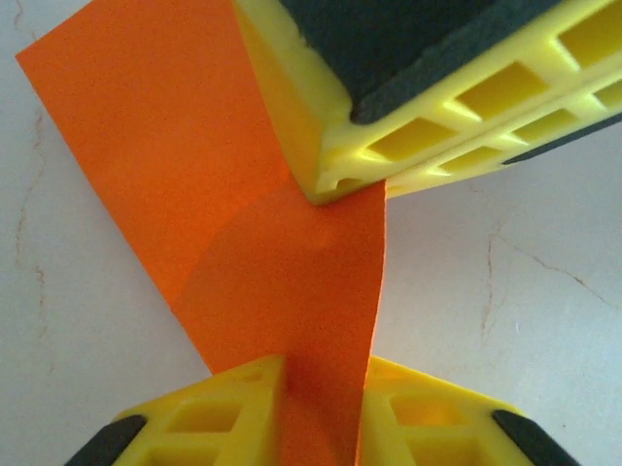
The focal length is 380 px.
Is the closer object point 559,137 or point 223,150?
point 559,137

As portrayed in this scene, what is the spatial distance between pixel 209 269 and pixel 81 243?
0.051 m

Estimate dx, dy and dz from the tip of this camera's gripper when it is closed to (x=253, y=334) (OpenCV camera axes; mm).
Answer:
(-17, -7, 11)

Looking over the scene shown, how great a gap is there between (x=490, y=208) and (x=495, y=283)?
0.031 m

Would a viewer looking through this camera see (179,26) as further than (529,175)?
No

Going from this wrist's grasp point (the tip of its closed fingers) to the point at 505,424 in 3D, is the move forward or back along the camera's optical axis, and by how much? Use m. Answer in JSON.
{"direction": "back", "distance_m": 0.034}

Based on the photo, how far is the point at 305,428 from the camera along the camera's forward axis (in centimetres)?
9.1

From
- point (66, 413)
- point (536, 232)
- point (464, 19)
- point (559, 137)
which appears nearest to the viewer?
point (464, 19)

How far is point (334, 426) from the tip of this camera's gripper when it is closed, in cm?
1.2

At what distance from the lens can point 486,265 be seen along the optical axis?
0.140 m

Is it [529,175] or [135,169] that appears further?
[529,175]

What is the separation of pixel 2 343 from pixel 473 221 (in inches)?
6.50

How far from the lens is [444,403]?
0.069 meters

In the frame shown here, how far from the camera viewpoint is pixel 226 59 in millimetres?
121

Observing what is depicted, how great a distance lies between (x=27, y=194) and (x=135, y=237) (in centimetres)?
4.6

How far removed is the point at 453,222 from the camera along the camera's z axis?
0.479ft

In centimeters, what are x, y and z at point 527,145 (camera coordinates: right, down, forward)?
(3.5, -1.4, 6.1)

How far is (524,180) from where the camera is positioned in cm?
15.6

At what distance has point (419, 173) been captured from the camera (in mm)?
64

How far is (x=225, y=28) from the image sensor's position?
12.3 cm

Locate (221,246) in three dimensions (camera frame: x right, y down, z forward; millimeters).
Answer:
(-27, 4, 114)

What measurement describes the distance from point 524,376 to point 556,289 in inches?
1.39

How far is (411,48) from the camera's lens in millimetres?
32

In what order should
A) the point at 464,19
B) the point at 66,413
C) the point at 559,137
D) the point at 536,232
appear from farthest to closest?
the point at 536,232
the point at 66,413
the point at 559,137
the point at 464,19

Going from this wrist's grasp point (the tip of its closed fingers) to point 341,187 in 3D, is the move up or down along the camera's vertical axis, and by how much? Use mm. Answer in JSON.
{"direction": "up", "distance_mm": 43}

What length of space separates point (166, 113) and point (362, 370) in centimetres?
10.0

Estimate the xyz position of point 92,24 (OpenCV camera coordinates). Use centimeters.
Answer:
(-7.7, -7.3, 13.2)
